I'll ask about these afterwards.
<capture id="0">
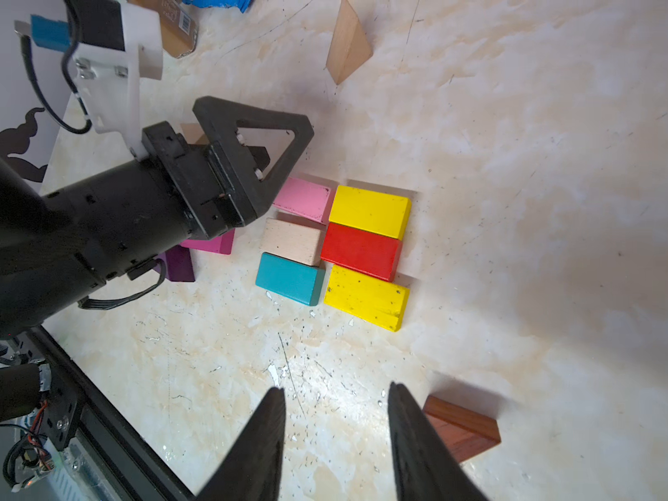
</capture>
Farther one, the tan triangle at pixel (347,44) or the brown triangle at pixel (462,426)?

tan triangle

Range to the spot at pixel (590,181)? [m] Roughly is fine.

0.18

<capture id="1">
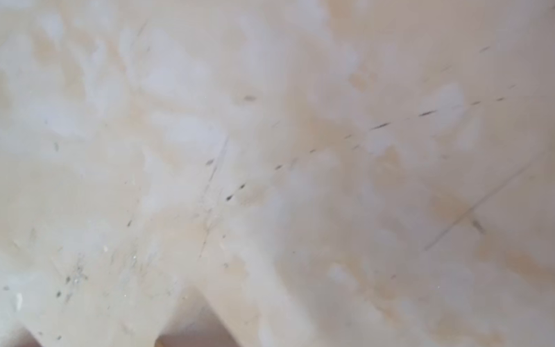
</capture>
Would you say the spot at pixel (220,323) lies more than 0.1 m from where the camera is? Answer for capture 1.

yep

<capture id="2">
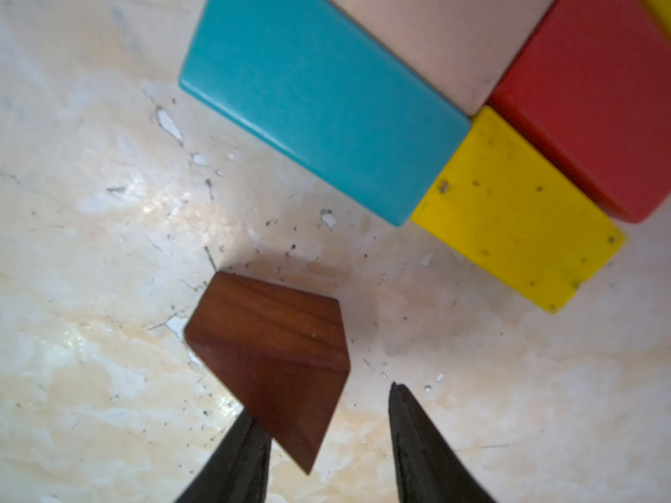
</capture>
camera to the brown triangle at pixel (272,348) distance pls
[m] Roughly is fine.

0.08

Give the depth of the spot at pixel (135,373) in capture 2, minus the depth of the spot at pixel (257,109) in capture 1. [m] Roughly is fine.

-0.05

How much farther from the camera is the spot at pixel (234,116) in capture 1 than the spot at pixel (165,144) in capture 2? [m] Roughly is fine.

0.08

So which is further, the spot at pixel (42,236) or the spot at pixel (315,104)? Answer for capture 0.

spot at pixel (315,104)

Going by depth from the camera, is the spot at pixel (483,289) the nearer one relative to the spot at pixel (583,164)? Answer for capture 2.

nope

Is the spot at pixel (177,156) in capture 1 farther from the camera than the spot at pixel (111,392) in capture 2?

yep

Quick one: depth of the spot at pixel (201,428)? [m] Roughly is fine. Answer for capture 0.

0.29

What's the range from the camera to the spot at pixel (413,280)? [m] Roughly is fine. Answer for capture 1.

0.17

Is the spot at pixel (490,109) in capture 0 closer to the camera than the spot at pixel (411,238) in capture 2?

nope

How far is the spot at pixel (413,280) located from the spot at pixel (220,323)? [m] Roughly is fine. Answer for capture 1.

0.07

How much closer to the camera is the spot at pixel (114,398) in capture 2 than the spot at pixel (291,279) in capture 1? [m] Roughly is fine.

0.06

